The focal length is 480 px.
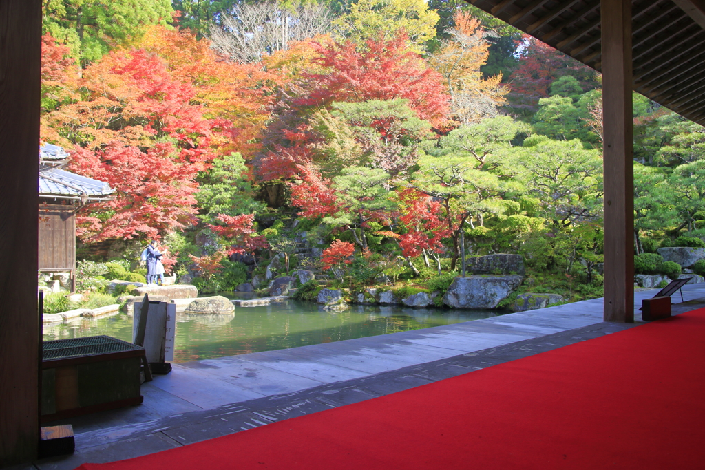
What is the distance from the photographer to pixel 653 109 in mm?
14141

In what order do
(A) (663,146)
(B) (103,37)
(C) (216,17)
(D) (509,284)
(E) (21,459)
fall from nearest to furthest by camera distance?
(E) (21,459) → (D) (509,284) → (A) (663,146) → (B) (103,37) → (C) (216,17)

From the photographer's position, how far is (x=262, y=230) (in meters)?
15.0

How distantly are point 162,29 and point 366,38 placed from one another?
677 centimetres

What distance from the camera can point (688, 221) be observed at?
431 inches

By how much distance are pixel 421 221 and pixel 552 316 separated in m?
6.40

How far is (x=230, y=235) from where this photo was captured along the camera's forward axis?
46.1 ft

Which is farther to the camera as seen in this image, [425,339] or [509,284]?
[509,284]

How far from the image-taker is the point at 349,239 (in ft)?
43.5

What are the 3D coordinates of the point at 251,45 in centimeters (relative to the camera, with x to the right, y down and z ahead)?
(-395, -741, 1873)

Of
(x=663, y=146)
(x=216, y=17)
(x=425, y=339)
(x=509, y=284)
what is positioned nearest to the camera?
(x=425, y=339)

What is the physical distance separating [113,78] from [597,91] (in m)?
13.8

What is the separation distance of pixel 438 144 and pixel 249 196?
6.17m

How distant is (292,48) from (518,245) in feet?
35.9

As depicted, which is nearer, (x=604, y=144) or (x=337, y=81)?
(x=604, y=144)

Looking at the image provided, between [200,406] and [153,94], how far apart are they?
13.6 m

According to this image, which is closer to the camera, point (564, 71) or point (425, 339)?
point (425, 339)

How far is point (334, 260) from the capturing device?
1155 centimetres

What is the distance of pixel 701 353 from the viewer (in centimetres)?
330

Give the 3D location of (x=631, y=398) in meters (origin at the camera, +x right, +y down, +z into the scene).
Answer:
(1.37, 0.80, 2.35)

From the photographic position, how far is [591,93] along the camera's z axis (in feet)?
47.2

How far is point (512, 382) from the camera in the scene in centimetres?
266

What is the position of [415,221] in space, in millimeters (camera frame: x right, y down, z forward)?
(1449, -317, 11000)
